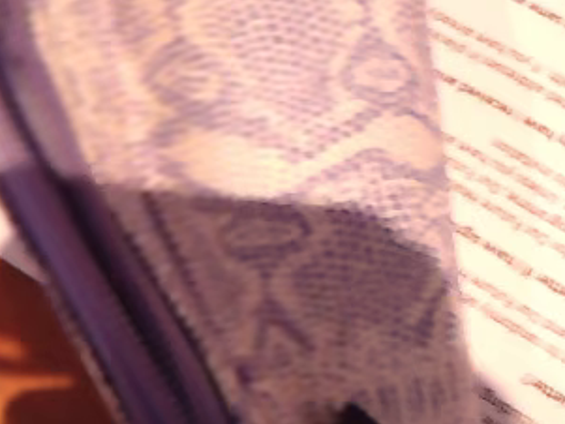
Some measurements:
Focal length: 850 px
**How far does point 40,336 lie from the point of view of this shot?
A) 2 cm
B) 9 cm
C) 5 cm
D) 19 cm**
D

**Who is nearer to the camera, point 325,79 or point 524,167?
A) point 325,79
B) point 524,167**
A

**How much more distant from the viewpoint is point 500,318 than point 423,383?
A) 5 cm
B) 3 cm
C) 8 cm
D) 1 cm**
A

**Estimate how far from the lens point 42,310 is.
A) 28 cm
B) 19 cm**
B

